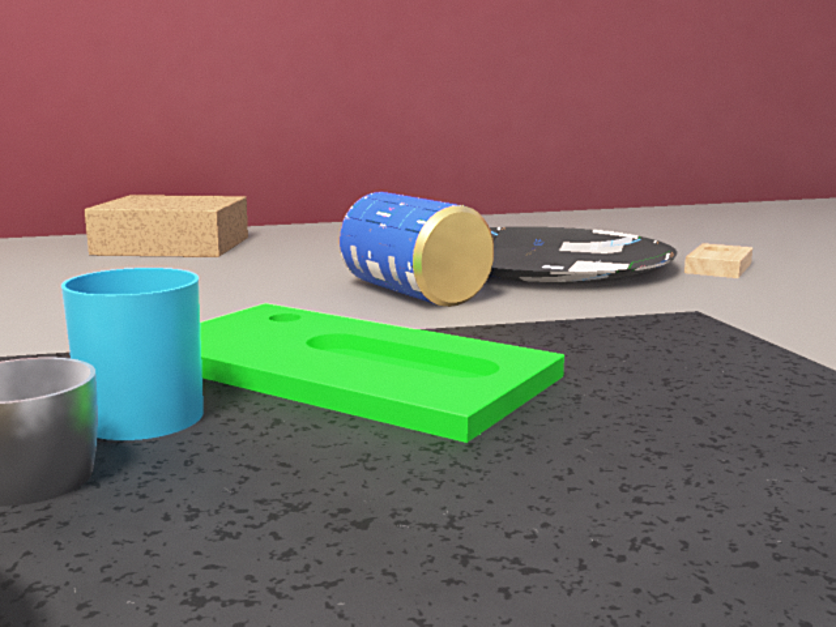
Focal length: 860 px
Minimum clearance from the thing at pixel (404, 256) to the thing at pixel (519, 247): 1.5 centimetres
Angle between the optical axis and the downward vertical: 76°
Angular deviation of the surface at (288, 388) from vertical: 0°
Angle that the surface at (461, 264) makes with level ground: 90°
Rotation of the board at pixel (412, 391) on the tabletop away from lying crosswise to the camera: 32°
